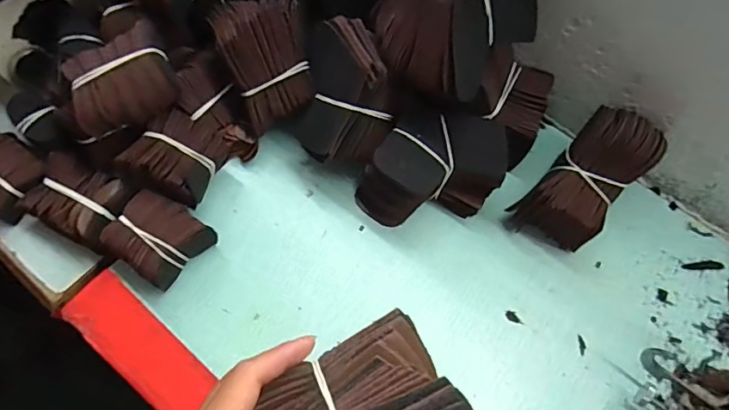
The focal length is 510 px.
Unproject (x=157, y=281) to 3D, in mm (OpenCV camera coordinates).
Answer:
(-202, 75, 494)

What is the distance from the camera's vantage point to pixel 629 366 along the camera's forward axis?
52.0 centimetres

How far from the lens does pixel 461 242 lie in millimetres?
571

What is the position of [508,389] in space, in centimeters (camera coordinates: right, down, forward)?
(14.4, 18.6, 51.4)

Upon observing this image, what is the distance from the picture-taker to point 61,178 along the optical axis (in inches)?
21.22

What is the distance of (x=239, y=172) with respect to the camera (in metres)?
0.596

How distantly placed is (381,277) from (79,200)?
0.329 metres

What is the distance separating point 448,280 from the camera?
554 mm

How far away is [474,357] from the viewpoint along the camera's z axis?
52.5 cm

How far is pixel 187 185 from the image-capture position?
521 millimetres

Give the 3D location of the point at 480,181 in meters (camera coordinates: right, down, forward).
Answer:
(0.123, -0.025, 0.547)

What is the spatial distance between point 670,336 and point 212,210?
0.508m

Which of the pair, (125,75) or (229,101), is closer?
(125,75)

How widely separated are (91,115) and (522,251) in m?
0.468

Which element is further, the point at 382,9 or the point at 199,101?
the point at 199,101

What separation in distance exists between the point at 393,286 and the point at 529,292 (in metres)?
0.147

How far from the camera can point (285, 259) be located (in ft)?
1.823

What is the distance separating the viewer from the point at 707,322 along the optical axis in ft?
1.802

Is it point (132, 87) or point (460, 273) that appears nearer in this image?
point (132, 87)

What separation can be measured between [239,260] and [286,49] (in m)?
0.233

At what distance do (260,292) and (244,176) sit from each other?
141 mm
